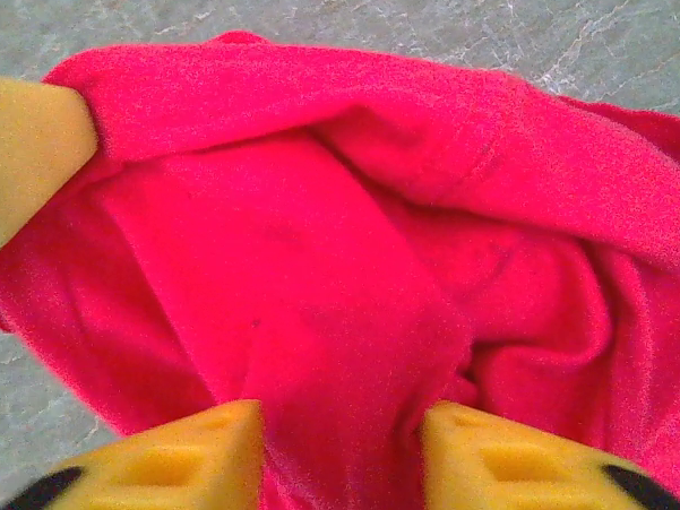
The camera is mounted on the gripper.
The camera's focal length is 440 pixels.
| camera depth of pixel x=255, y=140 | 99 mm |
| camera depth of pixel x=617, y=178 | 98 mm |
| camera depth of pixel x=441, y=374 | 90 mm |
